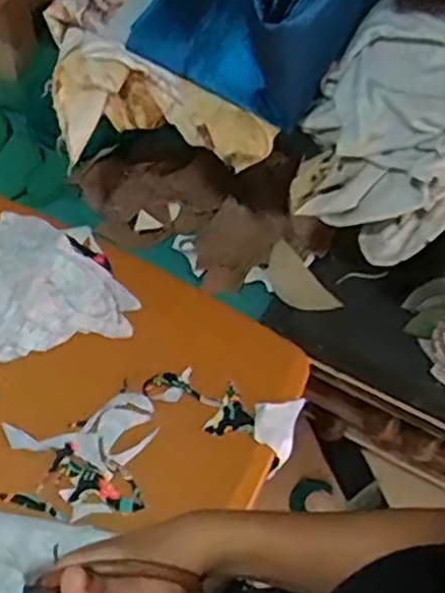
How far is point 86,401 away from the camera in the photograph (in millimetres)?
677

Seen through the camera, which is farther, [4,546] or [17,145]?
[17,145]

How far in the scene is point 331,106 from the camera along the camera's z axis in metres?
0.65

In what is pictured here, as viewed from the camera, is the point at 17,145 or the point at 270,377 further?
the point at 17,145

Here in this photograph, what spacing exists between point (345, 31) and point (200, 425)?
375mm

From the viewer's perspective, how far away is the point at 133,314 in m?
0.73

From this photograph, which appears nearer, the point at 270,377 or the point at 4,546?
the point at 4,546

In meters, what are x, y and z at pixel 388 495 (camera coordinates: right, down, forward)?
(0.337, 0.411, 1.443)

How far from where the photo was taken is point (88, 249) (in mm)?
767

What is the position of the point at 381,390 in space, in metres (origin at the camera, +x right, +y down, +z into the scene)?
(0.188, 0.114, 0.850)

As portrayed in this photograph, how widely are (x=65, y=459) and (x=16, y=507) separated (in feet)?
0.20

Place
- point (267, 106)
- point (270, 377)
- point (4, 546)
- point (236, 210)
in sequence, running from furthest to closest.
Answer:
point (236, 210) → point (270, 377) → point (267, 106) → point (4, 546)

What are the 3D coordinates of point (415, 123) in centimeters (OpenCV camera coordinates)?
(15.7, -14.1, 60.9)

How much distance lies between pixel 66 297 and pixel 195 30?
0.28 metres

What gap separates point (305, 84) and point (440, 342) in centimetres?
36.4

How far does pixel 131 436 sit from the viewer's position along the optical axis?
0.65 metres

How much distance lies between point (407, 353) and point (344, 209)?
24.9 cm

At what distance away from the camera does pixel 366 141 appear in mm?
632

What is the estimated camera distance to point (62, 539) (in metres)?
0.57

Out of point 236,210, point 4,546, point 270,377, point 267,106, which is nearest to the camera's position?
point 4,546

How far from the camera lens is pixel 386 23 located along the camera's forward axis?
0.63m

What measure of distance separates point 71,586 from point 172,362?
1.296 feet

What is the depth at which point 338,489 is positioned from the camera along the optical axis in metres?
1.39
